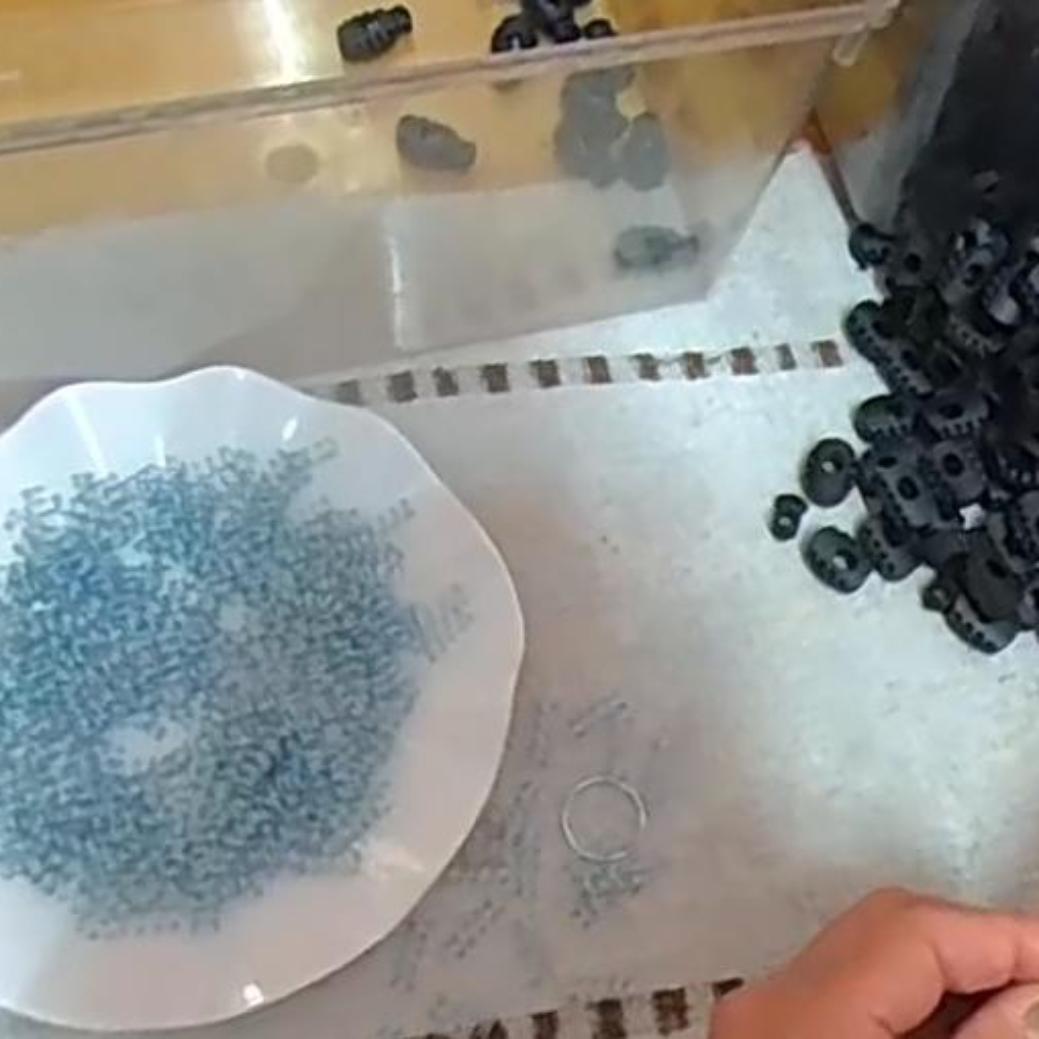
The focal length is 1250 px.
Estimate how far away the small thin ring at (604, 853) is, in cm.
36.9
